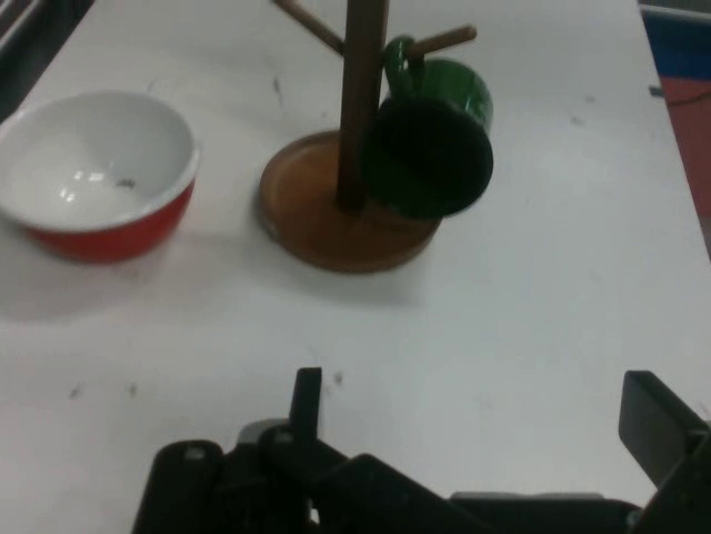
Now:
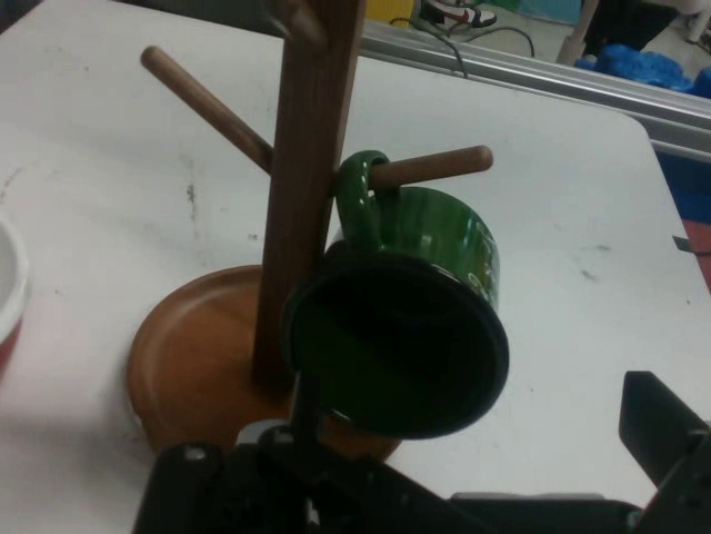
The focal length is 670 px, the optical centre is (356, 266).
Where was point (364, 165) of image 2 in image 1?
[400, 44]
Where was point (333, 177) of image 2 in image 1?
[382, 55]
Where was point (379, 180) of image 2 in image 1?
[410, 53]
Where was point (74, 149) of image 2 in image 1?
[188, 61]
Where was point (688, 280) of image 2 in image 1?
[657, 119]
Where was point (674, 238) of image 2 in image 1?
[650, 87]
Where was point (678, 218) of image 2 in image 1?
[655, 72]
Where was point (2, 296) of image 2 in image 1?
[184, 153]
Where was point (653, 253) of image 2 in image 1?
[631, 101]
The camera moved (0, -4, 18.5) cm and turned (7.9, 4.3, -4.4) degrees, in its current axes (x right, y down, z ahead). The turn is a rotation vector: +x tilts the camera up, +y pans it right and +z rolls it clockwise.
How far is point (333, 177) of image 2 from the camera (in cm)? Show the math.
Same point in image 1: (382, 55)
Lens distortion: small
With the camera's turn undone = (382, 55) rotated by (-7.9, -4.3, 4.4) degrees = (344, 154)
Parallax in y = 154 - 177 = -23 px
Pixels from centre = 154 - 266 = -112 px
Depth = (focal length × move down - pixels from centre × move ahead) / parallax = (670 × (-4) - (-112) × 18.5) / (-23) = (-2680 - (-2072)) / (-23) = -608 / (-23) = 26.4 cm
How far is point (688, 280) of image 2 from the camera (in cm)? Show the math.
Same point in image 1: (657, 119)
Lens distortion: small
With the camera's turn undone = (657, 119) rotated by (-7.9, -4.3, 4.4) degrees = (600, 237)
Parallax in x = 600 - 688 = -88 px
Pixels from centre = 600 - 356 = 244 px
Depth = (focal length × move right - pixels from centre × move ahead) / parallax = (670 × 0 - 244 × 18.5) / (-88) = (0 - 4514) / (-88) = -4514 / (-88) = 51.3 cm
